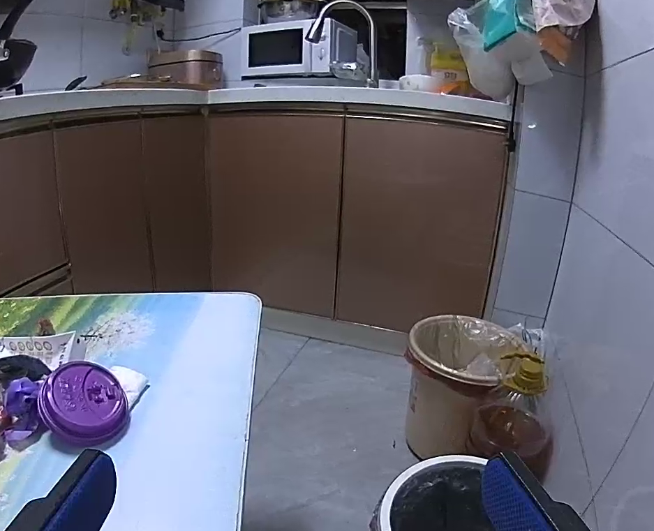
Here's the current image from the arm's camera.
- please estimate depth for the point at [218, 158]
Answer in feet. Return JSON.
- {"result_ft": 4.3}
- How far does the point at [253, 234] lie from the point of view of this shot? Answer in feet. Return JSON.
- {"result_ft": 4.5}
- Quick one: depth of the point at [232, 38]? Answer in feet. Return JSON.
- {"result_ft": 5.6}
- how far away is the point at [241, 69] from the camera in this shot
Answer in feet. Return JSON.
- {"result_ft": 5.7}
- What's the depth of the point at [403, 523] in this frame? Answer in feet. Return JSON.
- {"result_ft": 1.7}
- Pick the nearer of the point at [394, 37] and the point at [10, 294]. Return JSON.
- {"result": "point at [10, 294]"}
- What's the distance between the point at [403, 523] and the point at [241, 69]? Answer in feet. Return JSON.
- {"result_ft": 5.9}
